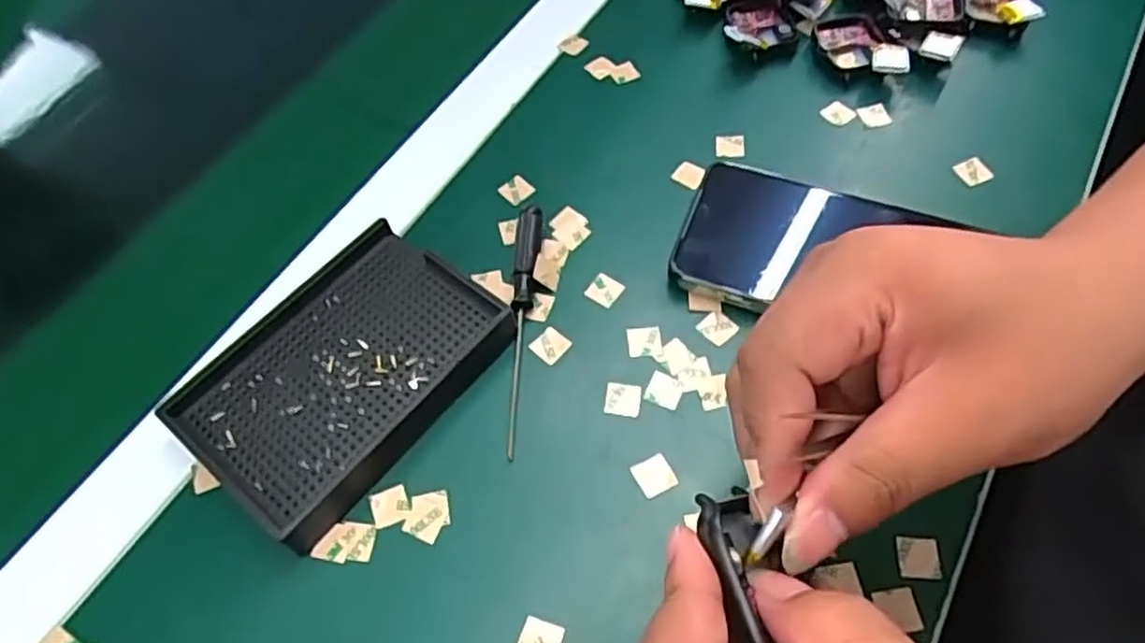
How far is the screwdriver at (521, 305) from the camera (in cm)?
34.6
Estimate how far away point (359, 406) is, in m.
0.322
